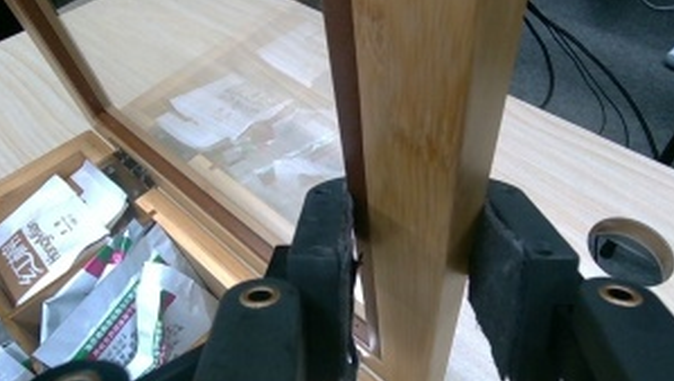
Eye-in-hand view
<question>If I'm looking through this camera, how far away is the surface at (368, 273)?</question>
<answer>11.5 cm or so.</answer>
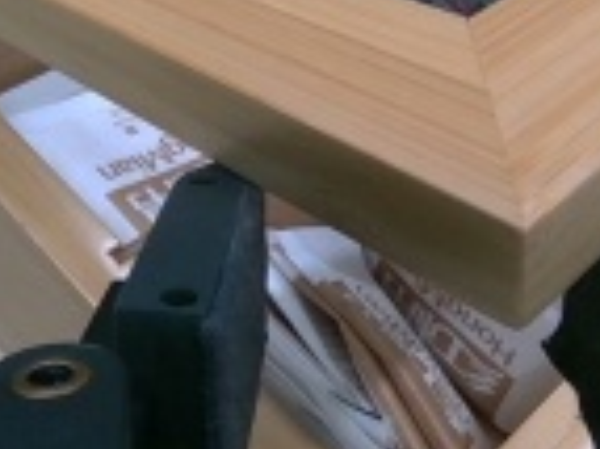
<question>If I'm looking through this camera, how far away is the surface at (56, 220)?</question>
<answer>16.3 cm or so.</answer>
